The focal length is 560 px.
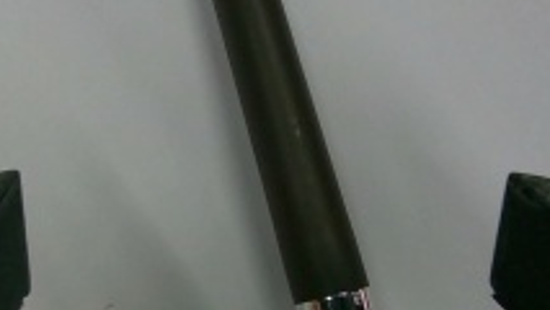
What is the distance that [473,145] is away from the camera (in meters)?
0.17

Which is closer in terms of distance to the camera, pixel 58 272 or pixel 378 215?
pixel 58 272

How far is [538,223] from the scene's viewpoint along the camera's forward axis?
89 mm

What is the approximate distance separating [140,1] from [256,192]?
6.6 cm

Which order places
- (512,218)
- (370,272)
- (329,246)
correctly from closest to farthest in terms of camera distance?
(512,218) < (329,246) < (370,272)

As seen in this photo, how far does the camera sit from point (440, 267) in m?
0.16

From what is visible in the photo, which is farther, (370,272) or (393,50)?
(393,50)

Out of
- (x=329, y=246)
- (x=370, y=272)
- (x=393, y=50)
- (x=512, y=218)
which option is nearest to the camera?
(x=512, y=218)

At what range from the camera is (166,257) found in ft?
0.48

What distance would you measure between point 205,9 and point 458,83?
0.08 m

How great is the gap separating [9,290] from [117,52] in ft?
0.30

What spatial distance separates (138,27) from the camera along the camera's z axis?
0.527 feet

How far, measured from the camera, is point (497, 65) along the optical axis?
184 millimetres

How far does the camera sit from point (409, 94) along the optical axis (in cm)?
17.4

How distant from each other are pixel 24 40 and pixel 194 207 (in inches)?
2.67

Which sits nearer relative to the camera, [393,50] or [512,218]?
[512,218]

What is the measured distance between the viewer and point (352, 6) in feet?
0.58

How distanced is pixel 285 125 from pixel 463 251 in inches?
2.56

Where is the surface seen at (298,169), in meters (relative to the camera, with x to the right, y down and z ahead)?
(0.005, 0.004, 0.140)

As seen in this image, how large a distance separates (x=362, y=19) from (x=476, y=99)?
0.04 m

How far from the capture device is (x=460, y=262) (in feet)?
0.54

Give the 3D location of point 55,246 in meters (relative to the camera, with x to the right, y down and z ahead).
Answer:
(-0.057, 0.024, 0.140)

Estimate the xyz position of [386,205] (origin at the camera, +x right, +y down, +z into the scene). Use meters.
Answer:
(0.031, 0.014, 0.163)
